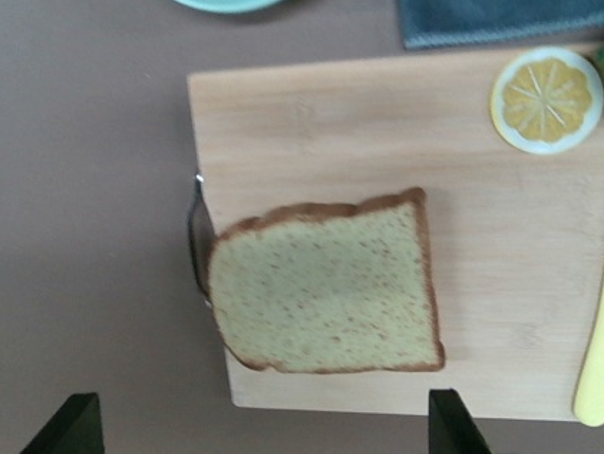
Operator: What's the range from the camera to the wooden board seen at (342, 124)? Roughly is fine.
Robot: The camera is 326 millimetres from the wooden board seen at (342, 124).
Operator: Could you tell me how far apart the spot at pixel (544, 236) and the spot at pixel (184, 128) really are? Roughly is fine.
Robot: I'd say 231 millimetres.
Operator: Report the depth value at the spot at pixel (270, 124). Roughly is fine.
Robot: It's roughly 334 millimetres from the lens.
Operator: Let me know the depth of the spot at pixel (485, 315). Roughly is fine.
Robot: I'd estimate 353 millimetres.
